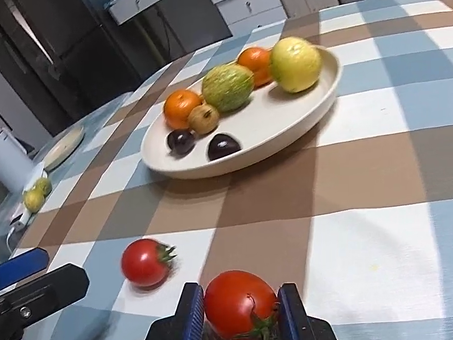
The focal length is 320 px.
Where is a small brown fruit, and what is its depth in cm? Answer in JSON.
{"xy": [202, 119], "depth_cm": 27.6}
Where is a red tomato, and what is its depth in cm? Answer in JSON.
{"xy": [147, 259], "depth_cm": 18.2}
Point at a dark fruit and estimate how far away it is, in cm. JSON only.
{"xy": [222, 144], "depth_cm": 22.7}
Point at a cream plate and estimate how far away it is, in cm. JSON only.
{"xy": [274, 119], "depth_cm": 25.7}
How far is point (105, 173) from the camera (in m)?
0.361
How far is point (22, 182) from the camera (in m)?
0.964
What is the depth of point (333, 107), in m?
0.239
